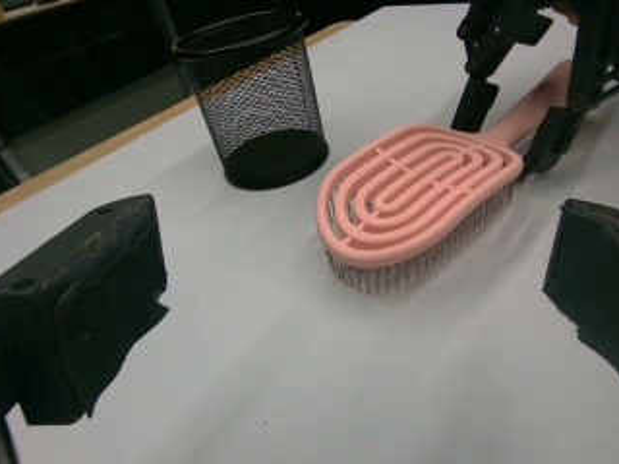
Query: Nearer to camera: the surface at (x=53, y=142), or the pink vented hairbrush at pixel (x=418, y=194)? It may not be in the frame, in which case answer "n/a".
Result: The pink vented hairbrush at pixel (x=418, y=194)
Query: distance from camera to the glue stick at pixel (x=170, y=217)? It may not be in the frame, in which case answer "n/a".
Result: n/a
